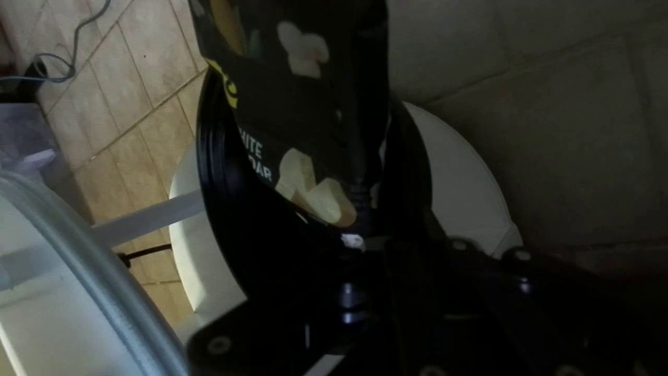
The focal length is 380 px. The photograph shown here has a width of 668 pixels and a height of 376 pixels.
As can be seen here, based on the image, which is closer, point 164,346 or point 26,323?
point 164,346

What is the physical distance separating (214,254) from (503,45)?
60.3 cm

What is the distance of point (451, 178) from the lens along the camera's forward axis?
642 millimetres

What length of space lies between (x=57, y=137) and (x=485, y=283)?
245.9 centimetres

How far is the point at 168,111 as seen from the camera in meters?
1.306

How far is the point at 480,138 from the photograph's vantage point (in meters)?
0.701

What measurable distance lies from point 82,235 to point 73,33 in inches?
68.11

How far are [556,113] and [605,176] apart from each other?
0.124m

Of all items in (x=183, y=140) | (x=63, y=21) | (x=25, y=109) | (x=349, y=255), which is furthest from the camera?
(x=25, y=109)

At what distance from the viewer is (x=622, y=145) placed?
0.577m

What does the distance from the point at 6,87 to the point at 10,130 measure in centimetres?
27.5

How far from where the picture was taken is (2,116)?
1946 mm

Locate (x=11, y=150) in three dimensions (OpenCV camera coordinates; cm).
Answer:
(-162.8, -19.5, 192.4)

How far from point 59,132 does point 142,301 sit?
7.265 ft

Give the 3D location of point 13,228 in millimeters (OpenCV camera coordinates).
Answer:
(-243, 30, 288)

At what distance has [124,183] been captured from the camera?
1688 mm

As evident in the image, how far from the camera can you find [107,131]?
64.52 inches

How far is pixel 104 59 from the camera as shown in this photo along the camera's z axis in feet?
4.828

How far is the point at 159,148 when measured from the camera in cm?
141.7

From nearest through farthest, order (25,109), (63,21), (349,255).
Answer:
(349,255) → (63,21) → (25,109)

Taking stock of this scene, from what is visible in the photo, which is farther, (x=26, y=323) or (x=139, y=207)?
(x=139, y=207)

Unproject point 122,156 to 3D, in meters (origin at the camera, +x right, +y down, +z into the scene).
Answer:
(-0.907, -0.136, 1.626)
